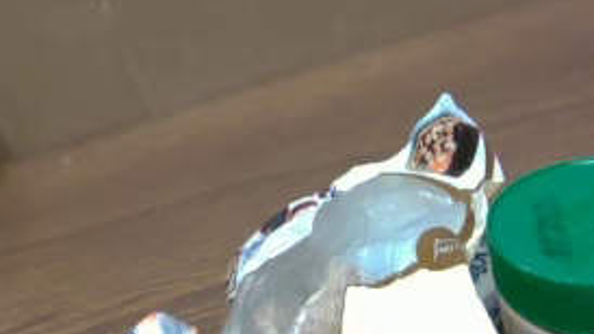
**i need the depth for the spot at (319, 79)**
roughly 60.6 centimeters

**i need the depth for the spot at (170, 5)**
roughly 59.1 centimeters

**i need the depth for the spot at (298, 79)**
roughly 62.0 centimeters

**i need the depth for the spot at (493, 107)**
roughly 49.2 centimeters

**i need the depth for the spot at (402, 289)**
roughly 24.2 centimeters

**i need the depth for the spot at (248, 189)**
roughly 49.0 centimeters

